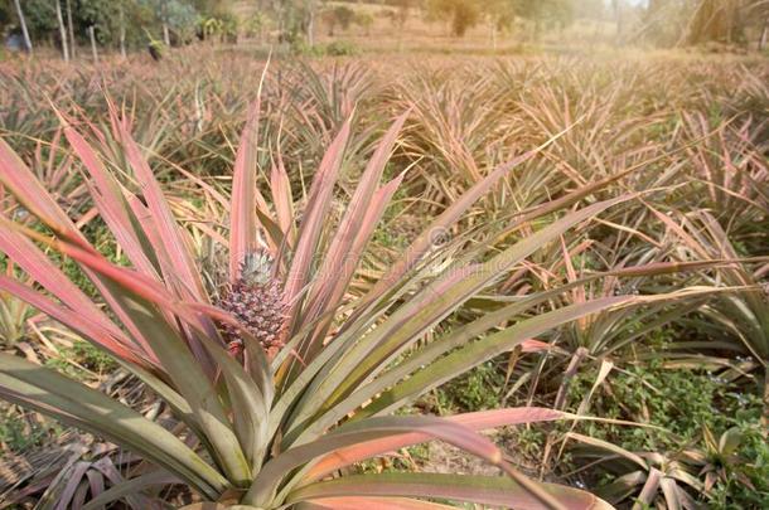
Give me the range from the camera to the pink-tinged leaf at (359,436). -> about 87.5 centimeters
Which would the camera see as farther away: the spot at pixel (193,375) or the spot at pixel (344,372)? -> the spot at pixel (344,372)
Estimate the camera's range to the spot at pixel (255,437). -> about 103.6 centimeters
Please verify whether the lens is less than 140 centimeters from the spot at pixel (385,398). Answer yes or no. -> yes
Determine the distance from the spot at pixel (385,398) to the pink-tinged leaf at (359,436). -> about 20.5 centimeters
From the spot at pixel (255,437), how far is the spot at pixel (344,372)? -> about 17.3 centimeters
